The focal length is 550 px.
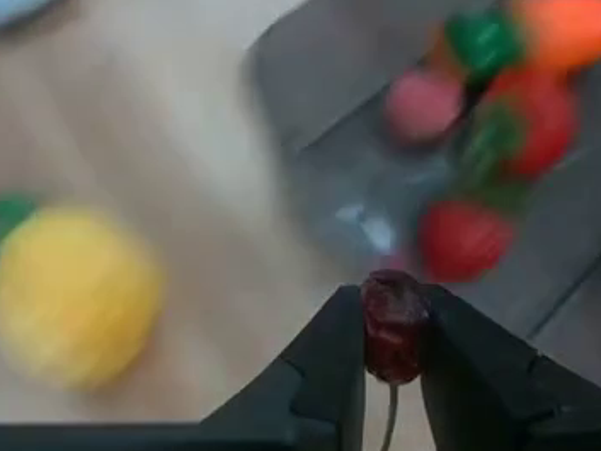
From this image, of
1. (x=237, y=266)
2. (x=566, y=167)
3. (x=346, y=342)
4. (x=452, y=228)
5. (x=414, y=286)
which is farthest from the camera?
(x=566, y=167)

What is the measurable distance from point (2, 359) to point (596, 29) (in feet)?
0.880

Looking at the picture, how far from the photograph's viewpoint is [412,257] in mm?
222

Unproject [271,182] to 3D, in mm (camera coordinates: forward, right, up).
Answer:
(231, -11, 18)

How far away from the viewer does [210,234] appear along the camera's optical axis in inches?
8.78

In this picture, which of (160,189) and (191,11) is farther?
(191,11)

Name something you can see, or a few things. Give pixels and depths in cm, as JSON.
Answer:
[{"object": "orange carrot", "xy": [572, 26], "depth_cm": 22.2}, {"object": "dark red berry", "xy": [390, 324], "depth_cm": 9.1}, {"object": "thin stem", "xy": [392, 419], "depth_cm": 20.5}]

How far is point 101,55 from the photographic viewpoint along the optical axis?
244 millimetres

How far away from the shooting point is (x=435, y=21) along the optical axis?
235 mm

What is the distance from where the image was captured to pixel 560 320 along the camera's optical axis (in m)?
0.219

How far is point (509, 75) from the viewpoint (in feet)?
0.715

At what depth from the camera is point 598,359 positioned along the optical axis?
0.215 meters

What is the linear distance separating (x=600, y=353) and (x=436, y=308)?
0.531ft

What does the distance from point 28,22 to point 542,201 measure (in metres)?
0.238

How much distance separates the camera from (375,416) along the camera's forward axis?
206 millimetres

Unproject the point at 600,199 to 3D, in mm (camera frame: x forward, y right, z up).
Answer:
(237, 134, 11)

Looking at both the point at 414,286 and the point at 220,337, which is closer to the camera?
the point at 414,286

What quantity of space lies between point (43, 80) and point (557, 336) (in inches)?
9.35
